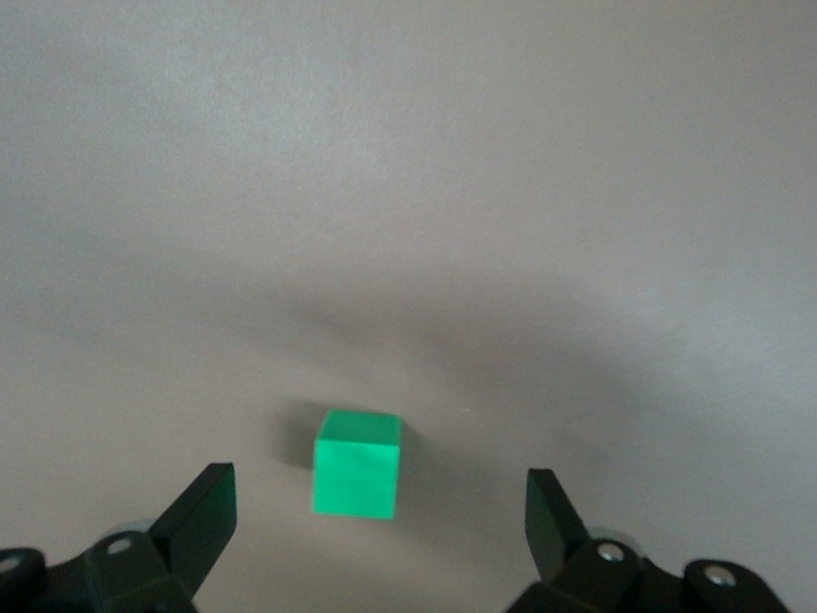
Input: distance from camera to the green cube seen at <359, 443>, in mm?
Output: 198 millimetres
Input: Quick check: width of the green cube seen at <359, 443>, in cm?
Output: 3.3 centimetres
